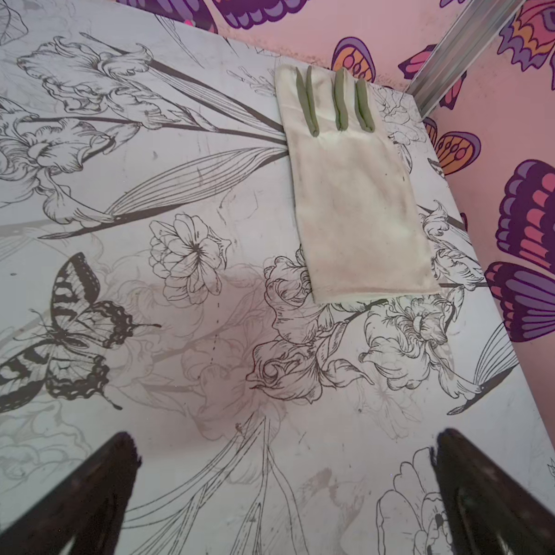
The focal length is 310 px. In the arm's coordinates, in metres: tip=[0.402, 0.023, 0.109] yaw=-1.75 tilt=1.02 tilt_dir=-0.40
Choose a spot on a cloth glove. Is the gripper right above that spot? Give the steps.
Cloth glove: pixel (365, 243)
Where the gripper would land: (228, 457)
Offset right in the image ≈ 0.103 m
Offset up in the image ≈ 0.156 m
Image right, in the arm's axes = (cos(yaw), sin(yaw)) = (cos(-1.75), sin(-1.75)) = (-0.178, -0.984)
Image up, in the arm's axes = (-sin(yaw), cos(yaw)) = (0.984, -0.178)
Move = offset right × image right + offset up × image up = 0.103 × (-0.178, -0.984) + 0.156 × (0.984, -0.178) = (0.135, -0.129) m
Goal = tip + move = (0.402, 0.023) + (0.135, -0.129) = (0.537, -0.106) m
Length of the move = √(0.135² + (-0.129)²) = 0.187 m
Lined up (within 0.02 m)? 0.187 ≥ 0.02, so no
